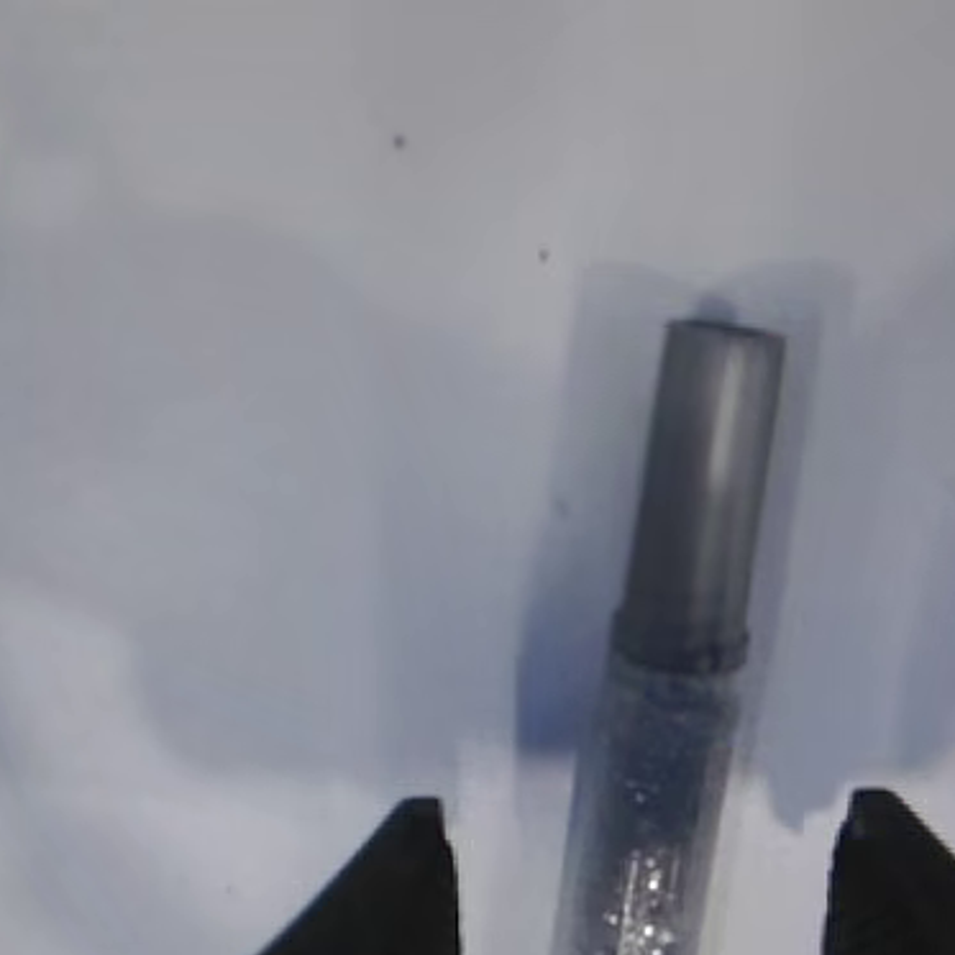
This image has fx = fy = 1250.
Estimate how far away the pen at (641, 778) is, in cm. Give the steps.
Physical size: about 1.5 cm
Opposite edges: (580, 768), (722, 793)
Size in pixels = sqrt((722 - 580)^2 + (793 - 768)^2) = 144 px
Depth = focal length * physical size / size in pixels = 1250 * 1.5 / 144 = 13.0 cm
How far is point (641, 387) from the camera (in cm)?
12.7
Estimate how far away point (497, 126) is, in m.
0.120
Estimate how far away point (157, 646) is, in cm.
13.5
